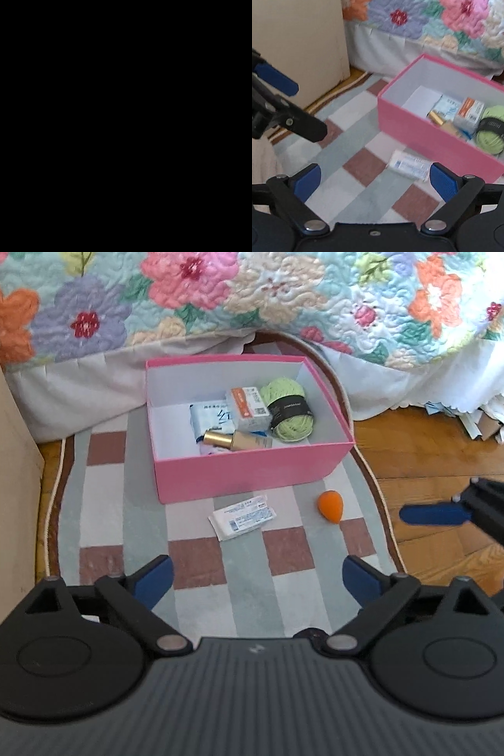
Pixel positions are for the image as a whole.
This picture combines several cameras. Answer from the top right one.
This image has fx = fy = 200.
### Quick one: the point at (499, 23) nearer the lens than the point at (463, 106)?
Yes.

### Give an estimate of the distance between the point at (463, 106) and the sachet at (409, 165). Answer in centimeters. Round it. Digits only.
19

### what is distance of the sachet at (409, 165) to the camera
Answer in centimeters. Round it. Digits only.
39

